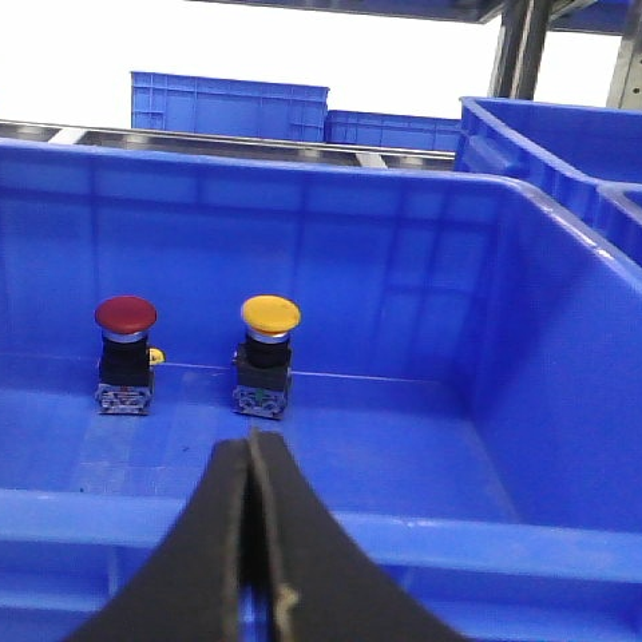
Trimming one side off the image so that the blue bin at pixel (476,417) stays in, which side goes, the left or right? left
Would the red button at pixel (123,314) be right of centre in a horizontally flipped copy of this image? yes
